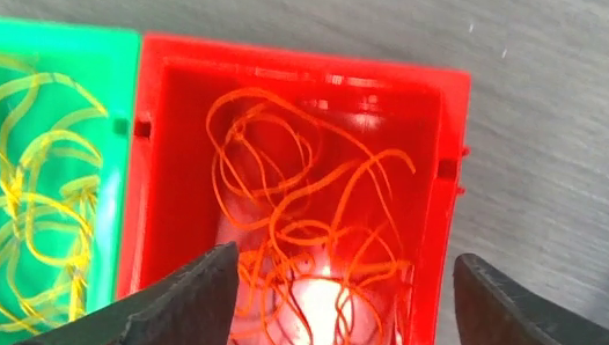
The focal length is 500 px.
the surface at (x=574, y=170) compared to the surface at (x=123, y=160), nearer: The surface at (x=123, y=160).
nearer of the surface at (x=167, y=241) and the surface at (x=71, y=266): The surface at (x=167, y=241).
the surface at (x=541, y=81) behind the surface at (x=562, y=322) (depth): 157mm.
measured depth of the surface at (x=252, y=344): 264mm.
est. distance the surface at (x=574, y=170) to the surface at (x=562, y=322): 180mm.
